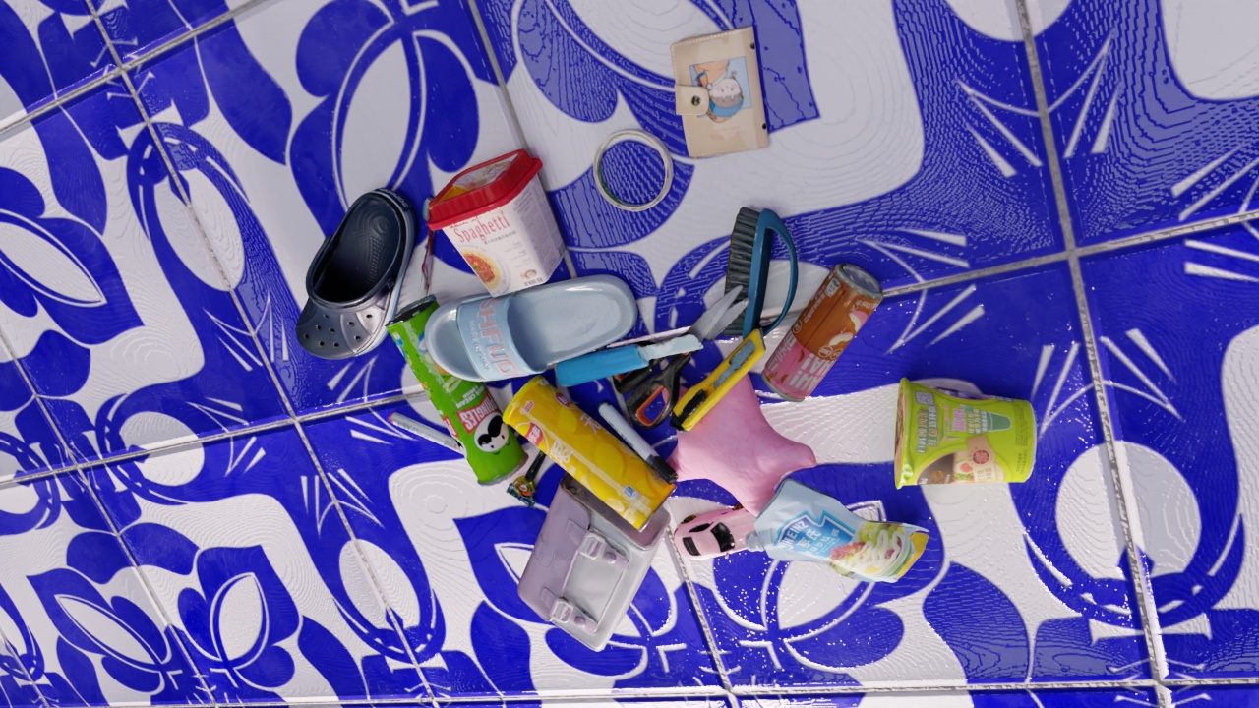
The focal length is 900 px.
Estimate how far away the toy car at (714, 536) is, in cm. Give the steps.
Opposite edges: (674, 541), (753, 525)
True span parallel to the image plane ≈ 9.7 cm
Span in pixels = sqrt((753 - 674)^2 + (541 - 525)^2) = 81 px
Distance from the camera = focal length * true span / span in pixels = 900 * 9.7 / 81 = 107.8 cm
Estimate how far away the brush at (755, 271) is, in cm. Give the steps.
Opposite edges: (753, 208), (743, 336)
True span parallel to the image plane ≈ 13.1 cm
Span in pixels = sqrt((753 - 743)^2 + (336 - 208)^2) = 128 px
Distance from the camera = focal length * true span / span in pixels = 900 * 13.1 / 128 = 92.1 cm
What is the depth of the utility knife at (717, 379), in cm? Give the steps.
Opposite edges: (673, 426), (763, 336)
True span parallel to the image plane ≈ 13.3 cm
Span in pixels = sqrt((763 - 673)^2 + (426 - 336)^2) = 127 px
Distance from the camera = focal length * true span / span in pixels = 900 * 13.3 / 127 = 94.3 cm
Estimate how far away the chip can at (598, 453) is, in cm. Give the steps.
Opposite edges: (516, 393), (657, 508)
True span parallel to the image plane ≈ 21.5 cm
Span in pixels = sqrt((657 - 516)^2 + (508 - 393)^2) = 182 px
Distance from the camera = focal length * true span / span in pixels = 900 * 21.5 / 182 = 106.3 cm
